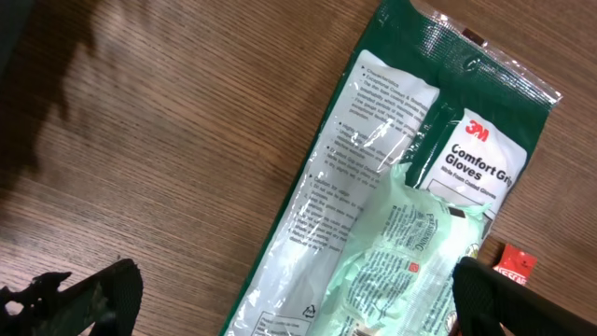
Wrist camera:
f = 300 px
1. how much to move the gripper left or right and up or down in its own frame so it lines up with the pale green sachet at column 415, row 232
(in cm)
Right 5.8 cm / down 2.2 cm.
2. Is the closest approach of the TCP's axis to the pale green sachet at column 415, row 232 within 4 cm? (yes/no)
No.
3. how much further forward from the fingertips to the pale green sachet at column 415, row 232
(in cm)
4.9 cm.
